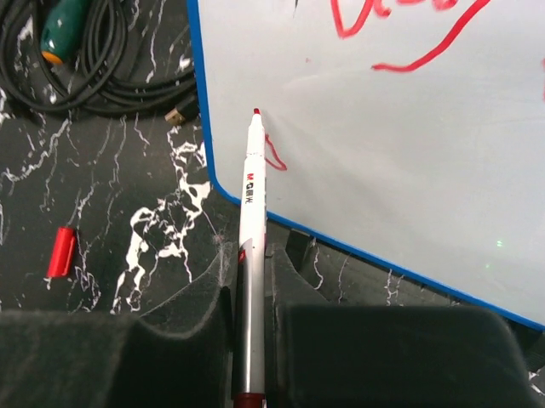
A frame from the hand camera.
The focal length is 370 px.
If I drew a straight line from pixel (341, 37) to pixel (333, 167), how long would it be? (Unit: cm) Roughly 6.9 cm in a straight line.
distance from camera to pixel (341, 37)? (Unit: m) About 0.148 m from the camera.
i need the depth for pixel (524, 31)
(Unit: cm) Around 11.9 cm.
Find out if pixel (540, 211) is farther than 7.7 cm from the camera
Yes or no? yes
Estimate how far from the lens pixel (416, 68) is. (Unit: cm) I'd say 14.3 cm.
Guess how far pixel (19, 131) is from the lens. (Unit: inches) 13.4 in from the camera.
